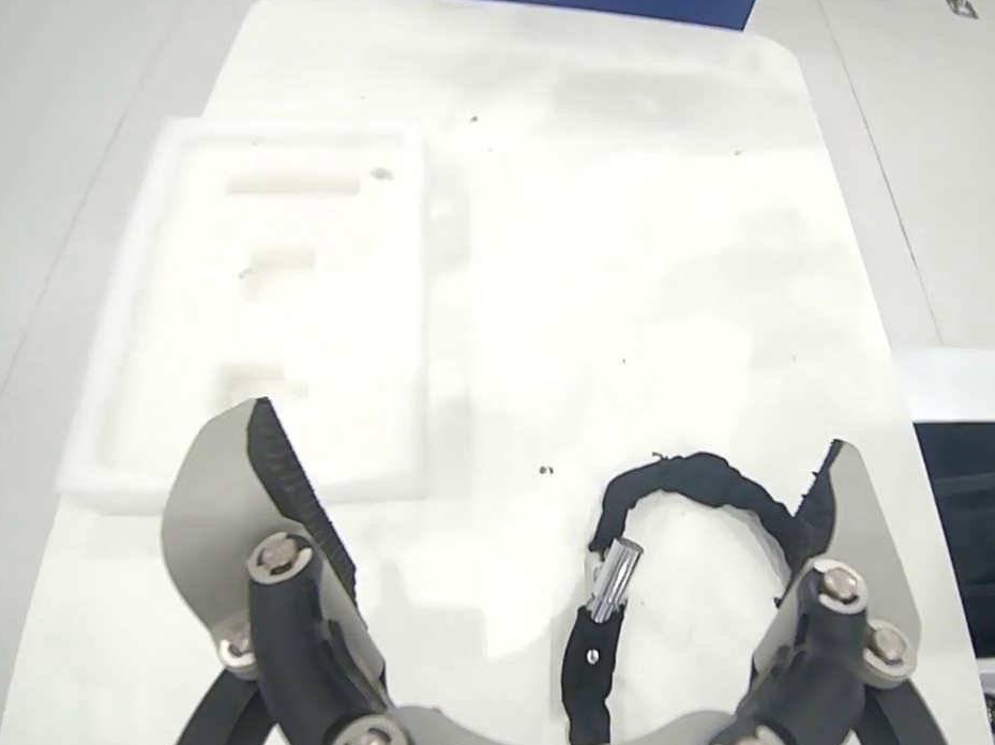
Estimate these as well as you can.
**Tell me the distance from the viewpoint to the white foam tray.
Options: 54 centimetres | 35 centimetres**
35 centimetres

